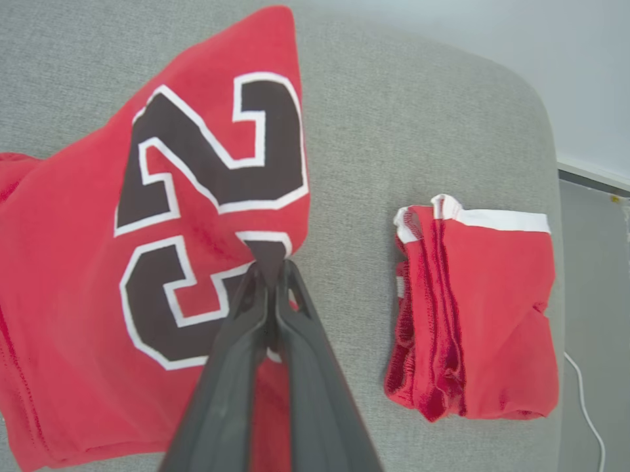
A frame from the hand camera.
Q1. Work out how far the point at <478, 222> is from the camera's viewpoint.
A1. 263 millimeters.

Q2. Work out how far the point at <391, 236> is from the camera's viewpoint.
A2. 268 millimeters.

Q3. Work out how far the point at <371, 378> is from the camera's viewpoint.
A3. 241 millimeters.

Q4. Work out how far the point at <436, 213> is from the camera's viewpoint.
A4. 241 millimeters.

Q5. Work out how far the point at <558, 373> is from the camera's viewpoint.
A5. 265 millimeters.

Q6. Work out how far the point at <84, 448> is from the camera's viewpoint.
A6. 163 millimeters.

